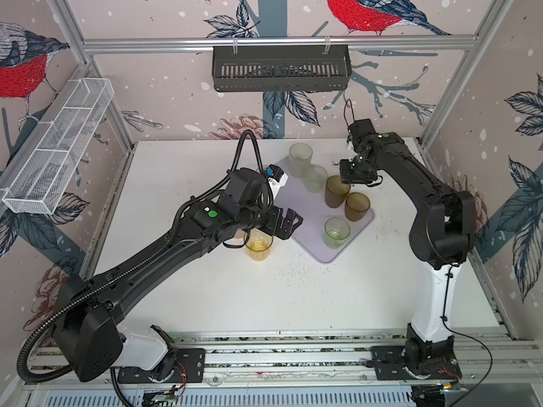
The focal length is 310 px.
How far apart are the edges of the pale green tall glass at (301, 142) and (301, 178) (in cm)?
12.8
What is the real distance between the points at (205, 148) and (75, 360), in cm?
88.8
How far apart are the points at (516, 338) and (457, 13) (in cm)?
90.7
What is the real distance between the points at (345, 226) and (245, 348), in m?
0.421
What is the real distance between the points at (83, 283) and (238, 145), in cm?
33.3
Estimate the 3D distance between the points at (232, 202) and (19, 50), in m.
0.644
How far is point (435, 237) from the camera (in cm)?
55.1
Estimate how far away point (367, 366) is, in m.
0.732
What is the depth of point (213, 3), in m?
0.883
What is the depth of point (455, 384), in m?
0.704
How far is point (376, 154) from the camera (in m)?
0.703
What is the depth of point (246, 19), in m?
0.922
